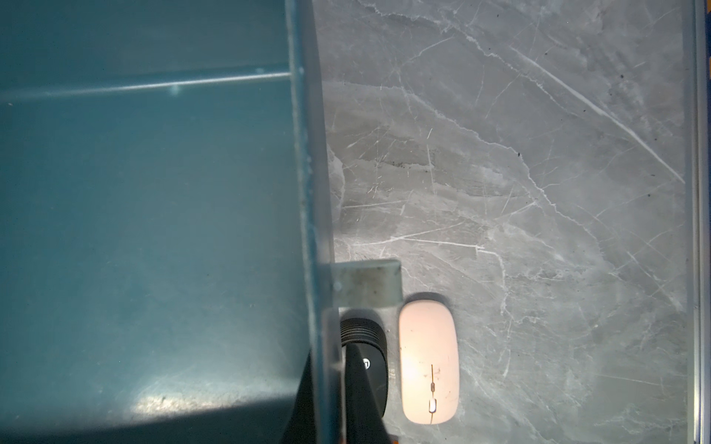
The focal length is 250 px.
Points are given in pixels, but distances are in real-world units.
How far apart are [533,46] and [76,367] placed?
45.6 cm

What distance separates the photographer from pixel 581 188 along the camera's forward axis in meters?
0.27

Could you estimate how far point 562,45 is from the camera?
0.918ft

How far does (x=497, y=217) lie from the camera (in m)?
0.27

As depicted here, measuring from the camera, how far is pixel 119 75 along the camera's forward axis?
13.4 cm

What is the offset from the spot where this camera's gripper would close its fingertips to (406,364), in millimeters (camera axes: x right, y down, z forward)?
(56, 83, 146)

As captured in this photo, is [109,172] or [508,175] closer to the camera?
[109,172]

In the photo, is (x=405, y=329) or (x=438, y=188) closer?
(x=405, y=329)

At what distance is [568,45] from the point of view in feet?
0.92

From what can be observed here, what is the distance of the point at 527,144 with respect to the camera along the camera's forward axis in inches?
10.77

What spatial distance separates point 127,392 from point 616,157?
0.46 metres

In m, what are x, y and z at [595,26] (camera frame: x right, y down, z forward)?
(0.280, -0.200, 0.281)

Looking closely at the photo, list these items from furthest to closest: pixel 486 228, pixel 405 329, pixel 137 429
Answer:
pixel 486 228
pixel 405 329
pixel 137 429

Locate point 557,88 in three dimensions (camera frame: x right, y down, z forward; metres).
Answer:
(0.234, -0.133, 0.277)

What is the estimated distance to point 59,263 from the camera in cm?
13.2

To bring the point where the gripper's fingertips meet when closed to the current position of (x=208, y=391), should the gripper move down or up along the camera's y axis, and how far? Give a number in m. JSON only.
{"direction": "down", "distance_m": 0.032}

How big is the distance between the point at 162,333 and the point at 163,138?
0.314ft

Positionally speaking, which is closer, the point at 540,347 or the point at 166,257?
the point at 166,257

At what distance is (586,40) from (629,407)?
37.2 cm

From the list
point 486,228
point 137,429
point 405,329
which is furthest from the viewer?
point 486,228

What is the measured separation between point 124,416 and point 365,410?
141 millimetres

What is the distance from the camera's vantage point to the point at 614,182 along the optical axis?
27.2cm

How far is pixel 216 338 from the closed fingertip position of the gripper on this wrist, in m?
0.08

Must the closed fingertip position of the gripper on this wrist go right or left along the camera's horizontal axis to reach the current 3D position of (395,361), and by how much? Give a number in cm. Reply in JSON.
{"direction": "right", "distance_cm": 5.0}

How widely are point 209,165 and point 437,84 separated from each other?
252mm

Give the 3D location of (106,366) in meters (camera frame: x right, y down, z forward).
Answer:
(-0.124, 0.072, 0.128)

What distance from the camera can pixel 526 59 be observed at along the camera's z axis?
0.28 meters
